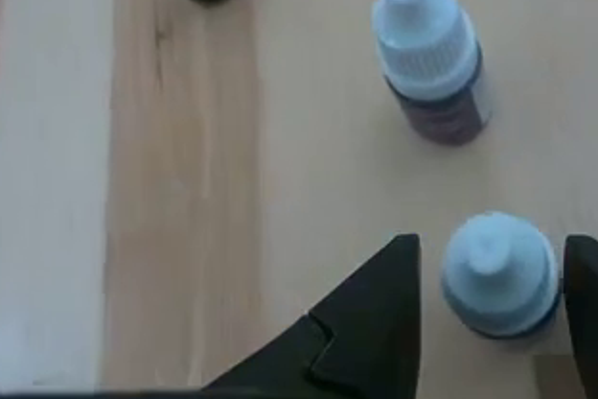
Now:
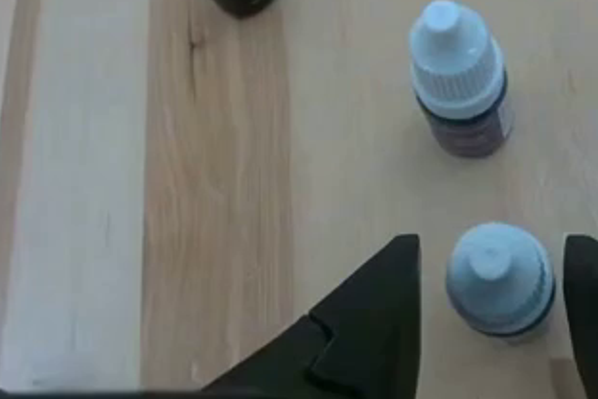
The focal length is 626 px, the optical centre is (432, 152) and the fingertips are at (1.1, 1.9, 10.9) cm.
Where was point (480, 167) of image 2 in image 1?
[458, 155]
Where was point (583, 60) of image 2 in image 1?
[567, 45]
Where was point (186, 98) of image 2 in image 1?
[152, 89]
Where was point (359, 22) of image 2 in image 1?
[331, 7]
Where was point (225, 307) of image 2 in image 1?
[189, 305]
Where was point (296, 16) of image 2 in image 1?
[265, 4]
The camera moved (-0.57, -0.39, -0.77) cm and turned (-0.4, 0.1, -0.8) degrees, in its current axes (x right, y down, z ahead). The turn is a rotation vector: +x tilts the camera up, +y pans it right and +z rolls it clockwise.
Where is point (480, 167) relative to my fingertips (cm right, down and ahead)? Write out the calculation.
Same point in image 1: (458, 155)
Lens distortion: small
Corrected for the turn = (458, 155) rotated by (0.4, -0.1, 0.8) degrees = (457, 151)
Disparity in x = 457 - 480 = -23 px
Pixels from centre = 457 - 432 = 25 px
Depth = (focal length * move right - pixels from centre * move ahead) / disparity = (626 * (-0.57) - 25 * (-0.77)) / (-23) = (-356.82 - (-19.25)) / (-23) = -337.57 / (-23) = 14.7 cm
Right of the camera = (x - centre x) * depth / focal length = (480 - 432) * 14.7 / 626 = 1.1 cm
Down from the camera = (y - centre y) * depth / focal length = (167 - 152) * 14.7 / 626 = 0.4 cm
From the fingertips = (right, down, depth) - fingertips = (1.1, 0.4, 14.7) - (1.1, 1.9, 10.9) = (0.0, -1.5, 3.8) cm
If I closed now, would that point be between the fingertips? no
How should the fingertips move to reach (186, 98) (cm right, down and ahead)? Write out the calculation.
Same point in image 1: (152, 89)
Lens distortion: small
Corrected for the turn = (152, 89) rotated by (0.4, -0.1, 0.8) degrees = (151, 81)
Disparity in x = 151 - 186 = -35 px
Pixels from centre = 151 - 432 = -281 px
Depth = (focal length * move right - pixels from centre * move ahead) / disparity = (626 * (-0.57) - (-281) * (-0.77)) / (-35) = (-356.82 - 216.37) / (-35) = -573.19 / (-35) = 16.4 cm
Right of the camera = (x - centre x) * depth / focal length = (186 - 432) * 16.4 / 626 = -6.4 cm
Down from the camera = (y - centre y) * depth / focal length = (98 - 152) * 16.4 / 626 = -1.4 cm
From the fingertips = (right, down, depth) - fingertips = (-6.4, -1.4, 16.4) - (1.1, 1.9, 10.9) = (-7.5, -3.3, 5.5) cm
If I closed now, would that point be between the fingertips? no
